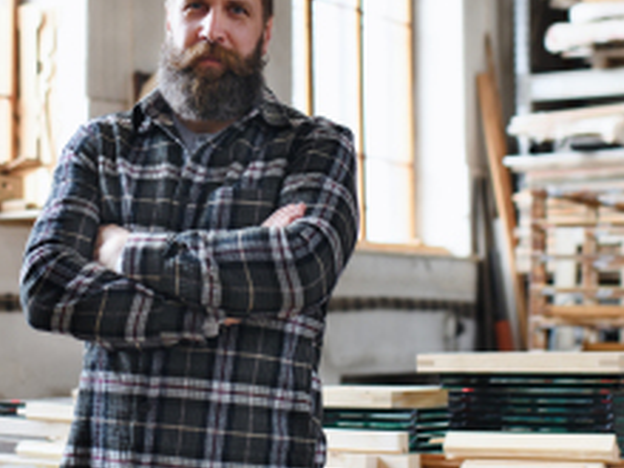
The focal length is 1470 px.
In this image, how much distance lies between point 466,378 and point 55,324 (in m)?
1.43

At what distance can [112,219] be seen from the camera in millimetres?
2640

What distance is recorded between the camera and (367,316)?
8619mm

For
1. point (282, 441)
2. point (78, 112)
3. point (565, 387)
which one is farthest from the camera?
point (78, 112)

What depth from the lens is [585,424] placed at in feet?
11.2

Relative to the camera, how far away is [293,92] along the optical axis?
8185 mm

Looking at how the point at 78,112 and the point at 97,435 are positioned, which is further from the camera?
the point at 78,112

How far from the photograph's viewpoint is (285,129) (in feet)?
8.74

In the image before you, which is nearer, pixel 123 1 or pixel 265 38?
pixel 265 38

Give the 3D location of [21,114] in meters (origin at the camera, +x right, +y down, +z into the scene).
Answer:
(-1.38, -0.57, 6.89)

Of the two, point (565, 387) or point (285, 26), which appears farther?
point (285, 26)

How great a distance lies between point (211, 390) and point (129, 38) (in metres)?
4.79

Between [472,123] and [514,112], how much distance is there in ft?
1.38

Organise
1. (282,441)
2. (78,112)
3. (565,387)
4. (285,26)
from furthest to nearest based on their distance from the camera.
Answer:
(285,26), (78,112), (565,387), (282,441)

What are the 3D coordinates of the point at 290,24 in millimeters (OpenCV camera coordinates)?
(-119, -1176, 8175)

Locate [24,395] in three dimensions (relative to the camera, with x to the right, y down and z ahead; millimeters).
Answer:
(-1273, 715, 6464)

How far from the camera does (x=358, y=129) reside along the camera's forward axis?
31.3 ft

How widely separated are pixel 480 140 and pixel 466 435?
6.67m

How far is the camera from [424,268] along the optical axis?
9203 millimetres

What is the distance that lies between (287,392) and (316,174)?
1.31ft

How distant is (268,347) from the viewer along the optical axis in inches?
97.5

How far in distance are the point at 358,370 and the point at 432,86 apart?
7.60 ft

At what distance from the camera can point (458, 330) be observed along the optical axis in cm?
957
